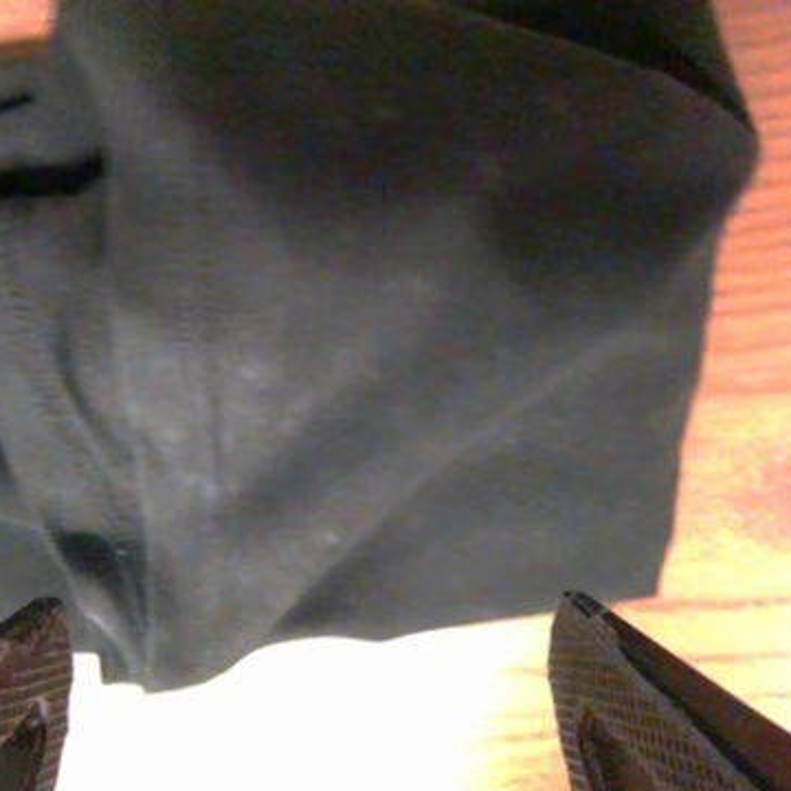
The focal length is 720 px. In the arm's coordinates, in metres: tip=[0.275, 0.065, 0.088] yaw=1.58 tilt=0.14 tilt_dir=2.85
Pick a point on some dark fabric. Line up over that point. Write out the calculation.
Dark fabric: at (95, 229)
Where the gripper would land: (291, 415)
Error right in the picture ≈ -0.046 m
Error up in the picture ≈ 0.048 m
Picture right, in the arm's axes = (cos(yaw), sin(yaw)) = (cos(1.58), sin(1.58)) = (-0.009, 1.000)
Picture up, in the arm's axes = (-sin(yaw), cos(yaw)) = (-1.000, -0.009)
Move = error right * picture right + error up * picture up = -0.046 * (-0.009, 1.000) + 0.048 * (-1.000, -0.009) = (-0.048, -0.046) m
Target = tip + move = (0.275, 0.065) + (-0.048, -0.046) = (0.227, 0.019) m
Distance to move = sqrt((-0.048)^2 + (-0.046)^2) = 0.066 m
Lined up already (within 0.02 m)? 0.066 >= 0.02, so no
